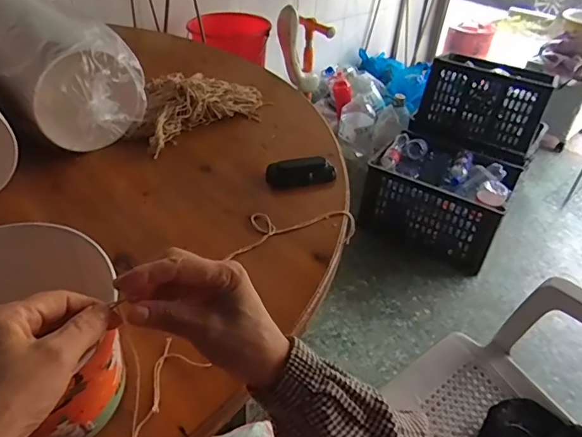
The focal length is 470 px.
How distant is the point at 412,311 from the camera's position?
1.54m

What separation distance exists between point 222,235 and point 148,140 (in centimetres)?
26.3

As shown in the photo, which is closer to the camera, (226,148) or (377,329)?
(226,148)

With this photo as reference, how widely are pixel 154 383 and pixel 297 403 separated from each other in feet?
0.60

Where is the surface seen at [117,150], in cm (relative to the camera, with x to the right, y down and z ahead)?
(-28.6, -11.3, 77.4)

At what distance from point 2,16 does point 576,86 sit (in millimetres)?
2280

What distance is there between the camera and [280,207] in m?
0.68

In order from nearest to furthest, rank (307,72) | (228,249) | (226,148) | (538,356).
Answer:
(228,249) < (226,148) < (538,356) < (307,72)

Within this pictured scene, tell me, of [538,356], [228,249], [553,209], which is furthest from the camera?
[553,209]

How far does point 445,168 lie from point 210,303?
1580 mm

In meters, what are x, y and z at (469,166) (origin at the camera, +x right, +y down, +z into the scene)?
(0.648, -0.189, 1.736)

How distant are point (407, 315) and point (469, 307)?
0.719ft

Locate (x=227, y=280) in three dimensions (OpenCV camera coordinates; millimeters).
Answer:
(-45, 43, 331)

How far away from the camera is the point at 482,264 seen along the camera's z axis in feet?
5.54

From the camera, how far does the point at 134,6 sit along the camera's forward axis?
1.67 m

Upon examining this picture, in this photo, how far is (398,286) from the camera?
162.2 cm

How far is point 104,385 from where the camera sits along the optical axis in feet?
1.24

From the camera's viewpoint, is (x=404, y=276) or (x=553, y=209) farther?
(x=553, y=209)

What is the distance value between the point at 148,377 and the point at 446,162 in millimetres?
1542

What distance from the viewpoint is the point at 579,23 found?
2.10 meters

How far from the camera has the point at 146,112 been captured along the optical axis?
80.2 cm

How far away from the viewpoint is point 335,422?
32.9cm

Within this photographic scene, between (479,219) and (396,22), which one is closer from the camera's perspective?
(479,219)
